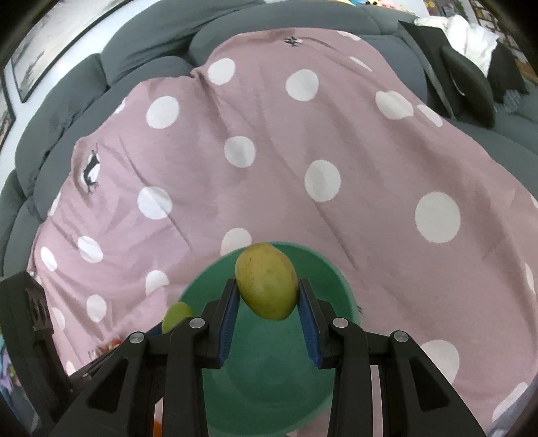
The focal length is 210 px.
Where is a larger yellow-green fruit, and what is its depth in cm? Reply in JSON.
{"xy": [266, 276], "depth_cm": 10.2}
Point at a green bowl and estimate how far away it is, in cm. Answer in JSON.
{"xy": [268, 390], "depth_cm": 18.4}
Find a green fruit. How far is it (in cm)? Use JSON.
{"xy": [180, 311], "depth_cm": 16.3}
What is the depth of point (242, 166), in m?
0.400
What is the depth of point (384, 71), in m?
0.292
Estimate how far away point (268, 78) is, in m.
0.326
